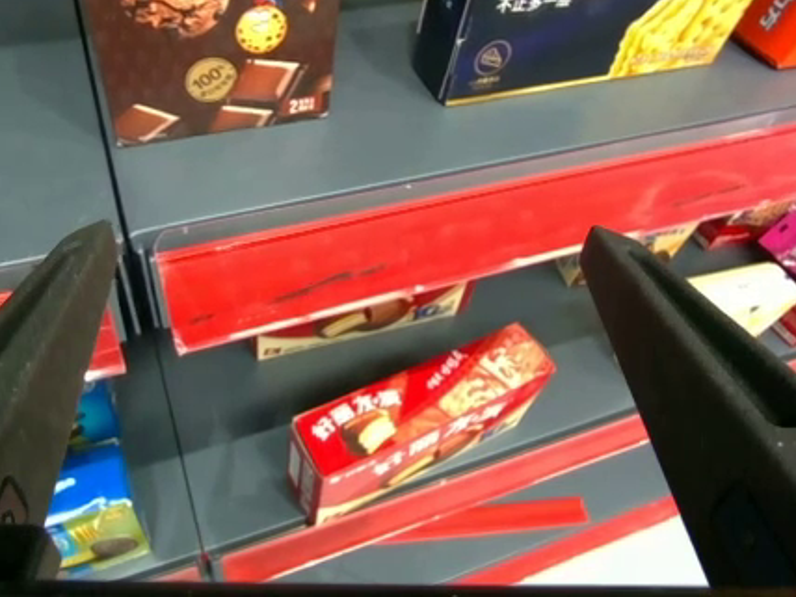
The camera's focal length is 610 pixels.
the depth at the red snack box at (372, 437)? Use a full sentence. Seen from the camera, the red snack box at (372, 437) lies at a depth of 46.6cm.
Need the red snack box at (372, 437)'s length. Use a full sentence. The estimate for the length of the red snack box at (372, 437) is 23.8cm.
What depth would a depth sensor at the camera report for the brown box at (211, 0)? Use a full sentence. The distance between the camera and the brown box at (211, 0) comes out to 19.0cm.
